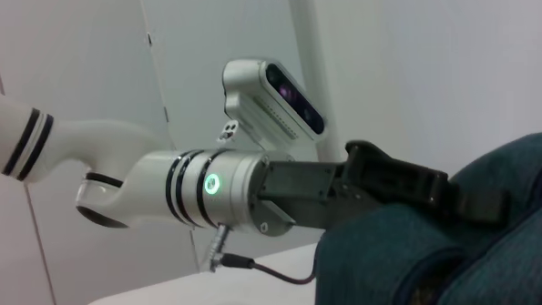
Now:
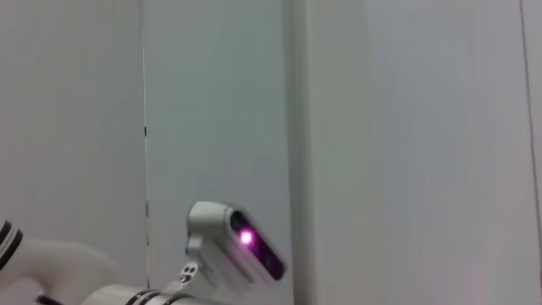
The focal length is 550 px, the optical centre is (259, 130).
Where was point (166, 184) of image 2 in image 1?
[180, 88]
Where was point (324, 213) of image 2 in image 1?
[340, 92]
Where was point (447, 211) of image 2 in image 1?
[462, 61]
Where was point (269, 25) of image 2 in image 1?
out of view
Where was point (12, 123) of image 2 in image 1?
[17, 50]
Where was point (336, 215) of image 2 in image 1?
[352, 91]
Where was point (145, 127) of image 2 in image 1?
[148, 35]
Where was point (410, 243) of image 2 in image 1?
[428, 101]
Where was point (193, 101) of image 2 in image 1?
[192, 1]
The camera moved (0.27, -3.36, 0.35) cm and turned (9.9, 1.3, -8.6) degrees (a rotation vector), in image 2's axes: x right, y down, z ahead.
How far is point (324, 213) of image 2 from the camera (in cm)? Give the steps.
Same point in image 1: (340, 92)
Lens distortion: small
Without the rotation = (340, 92) rotated by (-9.9, -1.3, 8.6) degrees = (325, 199)
Disparity in y = 199 - 213 = -14 px
Pixels from centre = 199 - 130 = 69 px
Depth = (focal length × move down - pixels from centre × move ahead) / disparity = (550 × (-3.36) - 69 × 0.35) / (-14) = (-1848 - 24.15) / (-14) = -1872.15 / (-14) = 133.7 cm
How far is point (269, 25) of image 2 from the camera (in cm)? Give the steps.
Same point in image 1: out of view, so can't triangulate
Depth ≈ 149.3 cm
